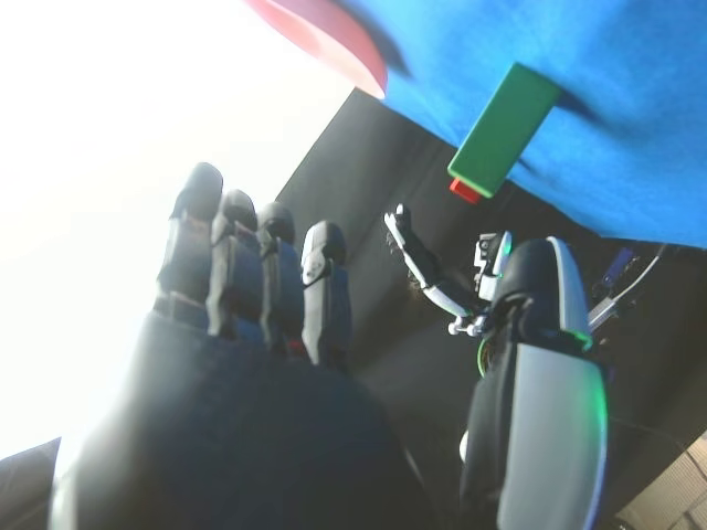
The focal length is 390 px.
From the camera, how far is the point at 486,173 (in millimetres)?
192

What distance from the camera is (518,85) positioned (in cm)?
17.7

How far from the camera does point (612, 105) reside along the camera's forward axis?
0.16 m

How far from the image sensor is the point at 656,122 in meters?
0.15

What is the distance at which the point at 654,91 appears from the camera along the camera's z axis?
0.439 ft

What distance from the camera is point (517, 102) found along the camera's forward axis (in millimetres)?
179

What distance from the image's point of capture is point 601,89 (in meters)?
0.15

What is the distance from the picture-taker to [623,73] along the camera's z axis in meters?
0.13

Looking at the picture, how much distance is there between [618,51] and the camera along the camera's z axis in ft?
0.41
